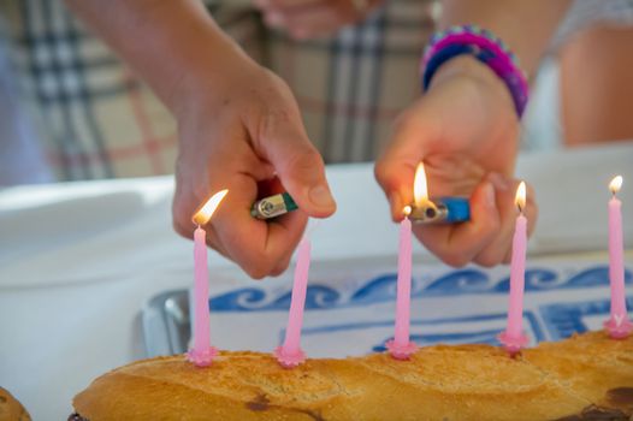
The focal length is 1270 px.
What depth does the camera see the lit candle at (406, 273) at?
1. 197 millimeters
2. 553 millimeters
3. 331 millimeters
=> 2.
how far the pink candle at (202, 288) from the beaded bracelet at (481, 53)
1. 295 millimeters
2. 507 millimeters
=> 1.
Of the blue lighter and the pink candle at (202, 288), which one is farther from the camera?
1. the blue lighter
2. the pink candle
=> 1.
quick q: the beaded bracelet at (481, 53) farther from cam than point (235, 148)?
1. No
2. Yes
=> 2.
Answer this for the image: point (410, 359) closer to the camera than point (404, 170)?
1. Yes
2. No
=> 1.
Distance of point (489, 308) from the lens?
1. 694 millimeters
2. 198 millimeters
3. 371 millimeters
=> 1.
